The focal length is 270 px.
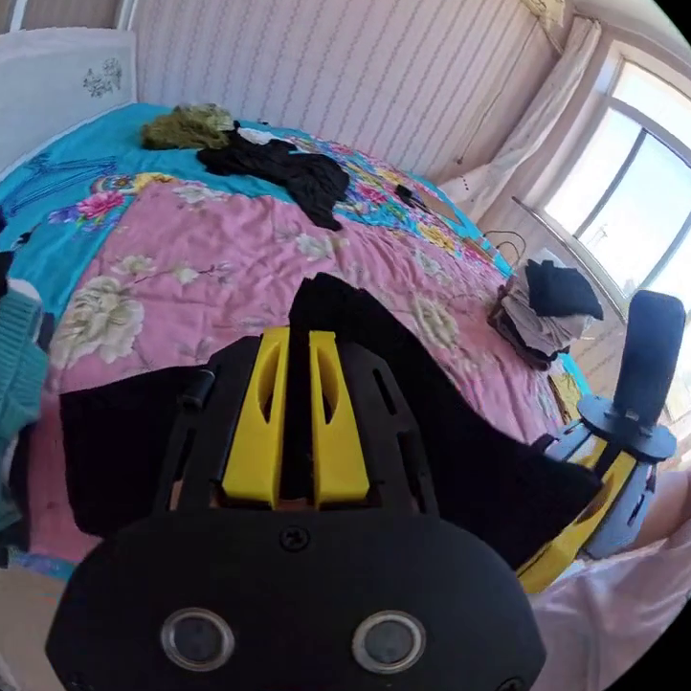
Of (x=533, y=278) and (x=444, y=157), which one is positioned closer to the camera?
(x=533, y=278)

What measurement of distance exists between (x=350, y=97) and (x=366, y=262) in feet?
5.18

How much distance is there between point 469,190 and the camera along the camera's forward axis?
6.437ft

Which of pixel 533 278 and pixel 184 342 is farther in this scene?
pixel 533 278

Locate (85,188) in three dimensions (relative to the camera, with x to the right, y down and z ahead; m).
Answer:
(-0.730, -0.449, 0.445)

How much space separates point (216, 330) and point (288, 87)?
6.009 feet

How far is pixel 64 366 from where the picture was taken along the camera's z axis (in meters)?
0.25

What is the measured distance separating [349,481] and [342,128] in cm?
217.3

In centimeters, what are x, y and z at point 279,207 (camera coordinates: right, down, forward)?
(-18.5, -40.9, 71.6)

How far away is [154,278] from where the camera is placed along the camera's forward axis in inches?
16.18

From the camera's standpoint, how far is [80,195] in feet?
1.40

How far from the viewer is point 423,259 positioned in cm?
90.3

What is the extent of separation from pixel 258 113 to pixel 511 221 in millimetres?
2162

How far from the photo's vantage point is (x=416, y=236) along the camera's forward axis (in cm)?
105.9

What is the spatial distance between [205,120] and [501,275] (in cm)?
166.8

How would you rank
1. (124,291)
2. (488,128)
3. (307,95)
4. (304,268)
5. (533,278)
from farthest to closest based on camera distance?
(488,128) → (307,95) → (533,278) → (304,268) → (124,291)

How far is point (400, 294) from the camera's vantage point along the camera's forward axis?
0.74 m

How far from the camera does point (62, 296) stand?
301 mm

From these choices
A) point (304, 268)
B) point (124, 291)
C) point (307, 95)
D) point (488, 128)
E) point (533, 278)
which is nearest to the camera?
point (124, 291)

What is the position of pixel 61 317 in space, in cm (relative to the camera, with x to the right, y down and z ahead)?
(-46.6, -3.8, 28.3)

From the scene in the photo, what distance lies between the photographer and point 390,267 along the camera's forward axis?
787 mm

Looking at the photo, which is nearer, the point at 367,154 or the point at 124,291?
the point at 124,291

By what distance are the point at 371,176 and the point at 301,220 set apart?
91.9 centimetres
